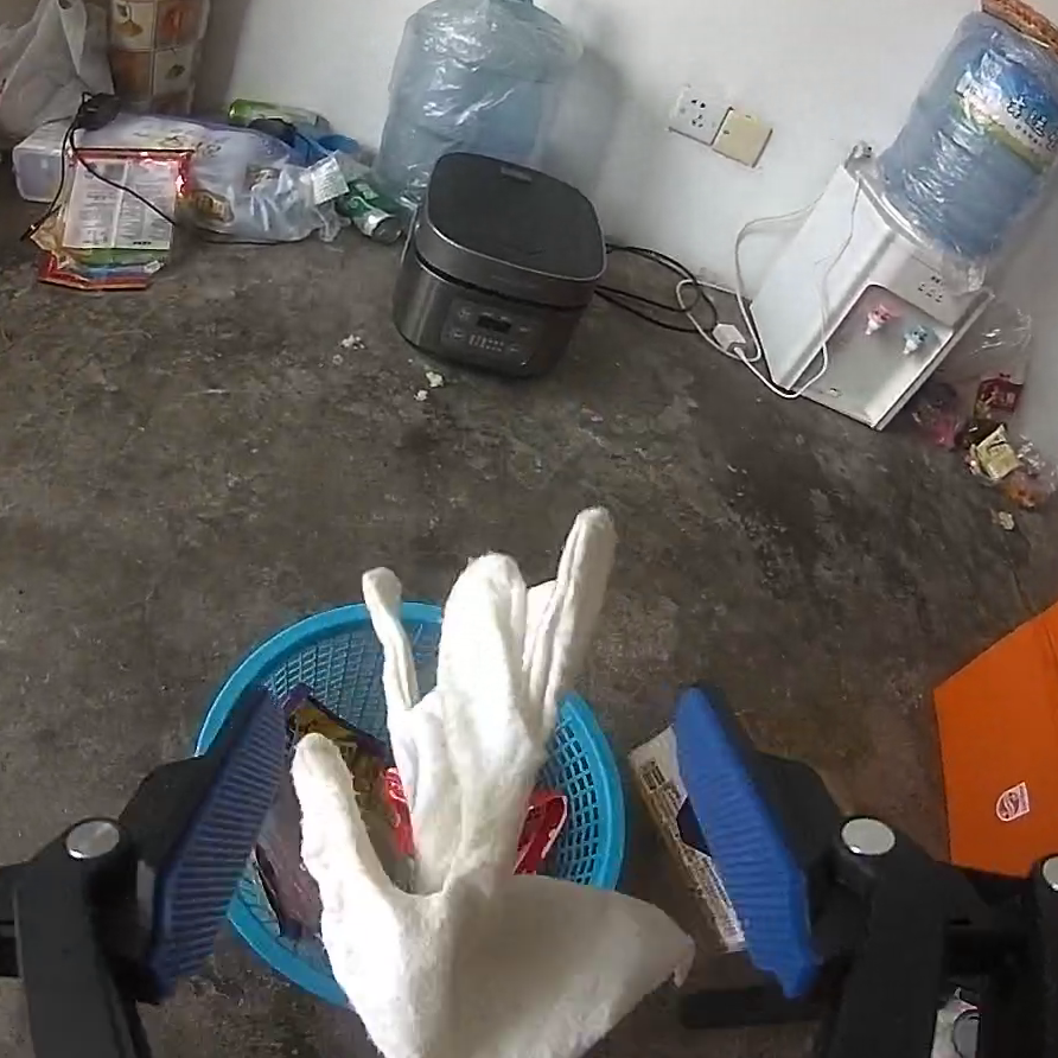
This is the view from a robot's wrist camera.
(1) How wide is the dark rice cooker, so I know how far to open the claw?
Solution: 22.3cm
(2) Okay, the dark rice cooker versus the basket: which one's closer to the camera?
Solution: The basket
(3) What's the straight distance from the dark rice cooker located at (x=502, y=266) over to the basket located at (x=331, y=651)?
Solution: 49.9cm
